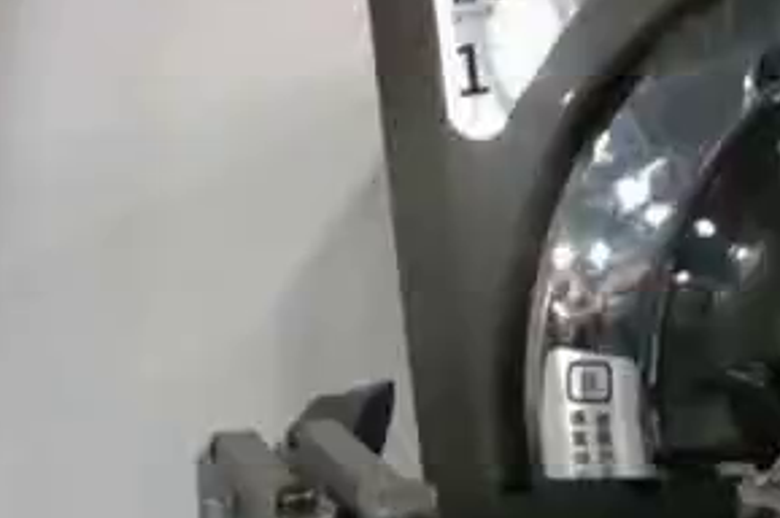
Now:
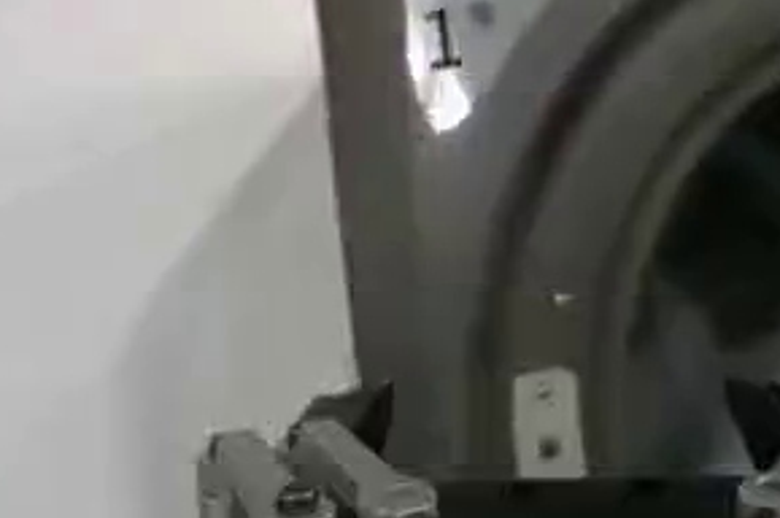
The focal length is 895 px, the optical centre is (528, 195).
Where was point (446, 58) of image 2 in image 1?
[474, 86]
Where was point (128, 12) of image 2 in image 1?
[271, 16]
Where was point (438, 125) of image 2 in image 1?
[468, 146]
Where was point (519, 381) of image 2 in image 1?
[543, 370]
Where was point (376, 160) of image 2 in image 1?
[419, 178]
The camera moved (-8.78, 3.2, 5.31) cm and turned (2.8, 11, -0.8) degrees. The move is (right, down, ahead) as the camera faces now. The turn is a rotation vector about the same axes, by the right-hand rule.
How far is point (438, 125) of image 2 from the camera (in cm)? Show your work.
In image 1: (468, 146)
Lens distortion: small
With the camera's turn undone = (468, 146) rotated by (-2.8, -11, 0.8) degrees = (292, 187)
Disparity in x = 292 - 438 = -146 px
Pixels from centre = 292 - 528 = -236 px
Depth = (focal length * move right - pixels from centre * move ahead) / disparity = (895 * (-8.78) - (-236) * 5.31) / (-146) = (-7858.1 - (-1253.16)) / (-146) = -6604.94 / (-146) = 45.2 cm
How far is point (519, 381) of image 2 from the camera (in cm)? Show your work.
In image 1: (543, 370)
Lens distortion: small
With the camera's turn undone = (543, 370) rotated by (-2.8, -11, 0.8) degrees = (366, 418)
Disparity in x = 366 - 519 = -153 px
Pixels from centre = 366 - 528 = -162 px
Depth = (focal length * move right - pixels from centre * move ahead) / disparity = (895 * (-8.78) - (-162) * 5.31) / (-153) = (-7858.1 - (-860.22)) / (-153) = -6997.88 / (-153) = 45.7 cm
